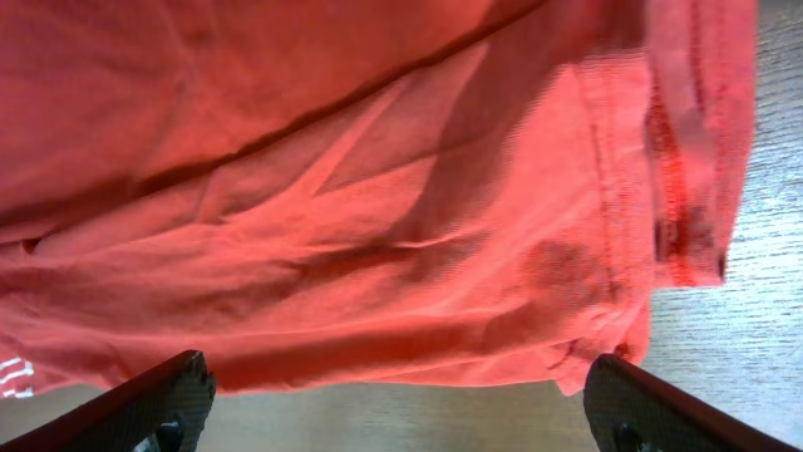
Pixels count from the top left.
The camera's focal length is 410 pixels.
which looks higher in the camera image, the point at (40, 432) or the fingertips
the fingertips

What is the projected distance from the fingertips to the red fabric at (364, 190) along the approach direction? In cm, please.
8.8

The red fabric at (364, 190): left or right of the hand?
left

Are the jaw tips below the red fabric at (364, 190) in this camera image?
yes

